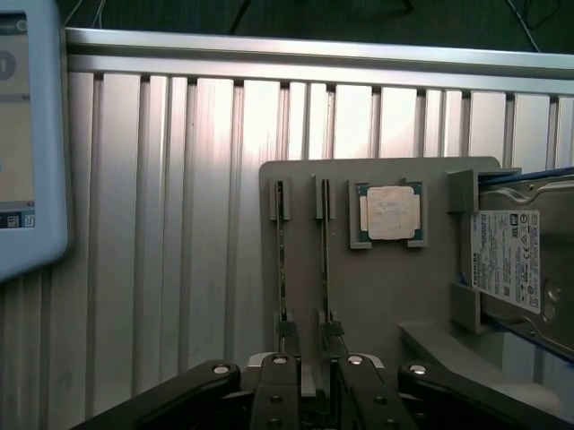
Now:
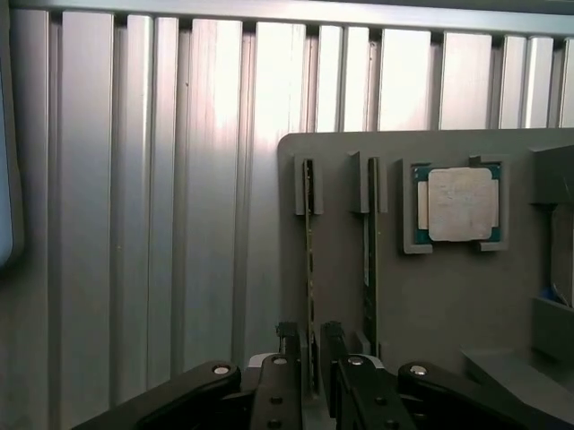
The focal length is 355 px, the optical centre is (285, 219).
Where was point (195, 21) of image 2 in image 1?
[199, 79]
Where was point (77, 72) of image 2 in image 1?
[113, 116]
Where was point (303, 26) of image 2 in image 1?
[278, 82]
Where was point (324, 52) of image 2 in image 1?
[293, 101]
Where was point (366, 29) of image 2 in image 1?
[324, 84]
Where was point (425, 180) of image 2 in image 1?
[365, 195]
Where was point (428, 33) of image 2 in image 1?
[369, 87]
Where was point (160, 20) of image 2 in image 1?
[173, 79]
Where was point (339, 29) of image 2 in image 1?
[304, 84]
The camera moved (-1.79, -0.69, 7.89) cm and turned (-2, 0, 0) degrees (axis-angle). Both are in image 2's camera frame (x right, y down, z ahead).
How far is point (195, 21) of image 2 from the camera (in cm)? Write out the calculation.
Match in image 1: (199, 79)
Lens distortion: small
Without the rotation = (199, 79) rotated by (2, 0, 0) degrees = (198, 64)
Shift in y = 64 - 21 = 43 px
Pixels from centre = 64 - 219 = -155 px
Depth = (focal length * move down - pixels from centre * move ahead) / shift = (355 * (-0.69) - (-155) * 7.89) / 43 = (-244.95 - (-1222.95)) / 43 = 978 / 43 = 22.7 cm
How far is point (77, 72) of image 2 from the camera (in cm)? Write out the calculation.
Match in image 1: (113, 116)
Lens distortion: small
Without the rotation = (113, 116) rotated by (2, 0, 0) degrees = (111, 102)
Shift in x = 111 - 77 = 34 px
Pixels from centre = 111 - 285 = -174 px
Depth = (focal length * move right - pixels from centre * move ahead) / shift = (355 * (-1.79) - (-174) * 7.89) / 34 = (-635.45 - (-1372.86)) / 34 = 737.41 / 34 = 21.7 cm
